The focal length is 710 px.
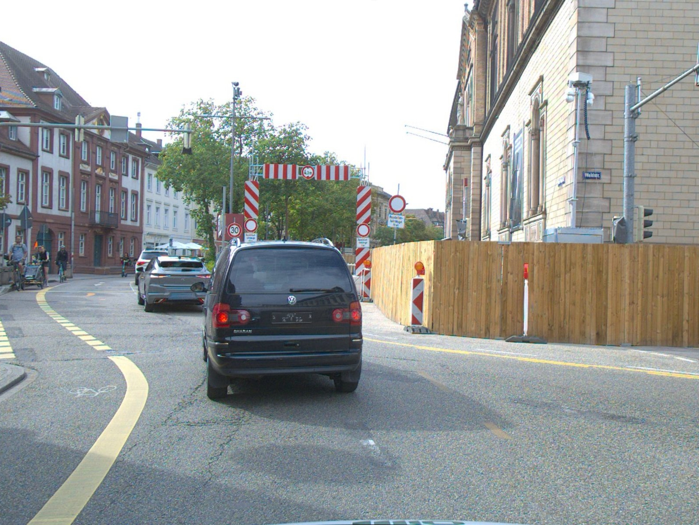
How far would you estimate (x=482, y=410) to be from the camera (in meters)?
7.44

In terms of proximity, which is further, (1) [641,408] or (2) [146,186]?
(2) [146,186]

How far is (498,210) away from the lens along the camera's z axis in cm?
3763

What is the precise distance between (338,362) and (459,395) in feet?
5.47

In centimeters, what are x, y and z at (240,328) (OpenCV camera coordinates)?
(-110, 64, 718)

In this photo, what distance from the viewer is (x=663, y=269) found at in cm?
1436

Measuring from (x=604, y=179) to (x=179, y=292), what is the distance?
39.2ft

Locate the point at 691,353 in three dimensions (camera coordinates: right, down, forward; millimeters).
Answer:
(6252, 1580, 12717)

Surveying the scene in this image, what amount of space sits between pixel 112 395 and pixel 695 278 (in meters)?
11.6

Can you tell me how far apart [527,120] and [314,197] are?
95.7 ft

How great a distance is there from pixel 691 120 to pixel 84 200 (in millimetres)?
49140

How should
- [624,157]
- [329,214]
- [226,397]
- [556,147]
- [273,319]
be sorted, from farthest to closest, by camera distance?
[329,214] > [556,147] > [624,157] > [226,397] > [273,319]

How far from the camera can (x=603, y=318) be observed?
14.4 m

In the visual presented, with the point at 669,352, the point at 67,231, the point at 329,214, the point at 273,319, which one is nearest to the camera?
the point at 273,319

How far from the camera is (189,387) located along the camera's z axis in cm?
877

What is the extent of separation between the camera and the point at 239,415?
7.21 m

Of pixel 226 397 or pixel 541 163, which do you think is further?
pixel 541 163

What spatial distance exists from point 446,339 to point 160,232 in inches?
2515

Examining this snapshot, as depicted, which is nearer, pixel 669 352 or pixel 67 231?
pixel 669 352

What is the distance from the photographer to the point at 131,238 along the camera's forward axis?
6688 cm

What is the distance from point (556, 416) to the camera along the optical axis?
7282 mm

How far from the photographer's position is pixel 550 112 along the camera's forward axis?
76.1ft

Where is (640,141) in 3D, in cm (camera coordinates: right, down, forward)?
(812, -323, 1945)
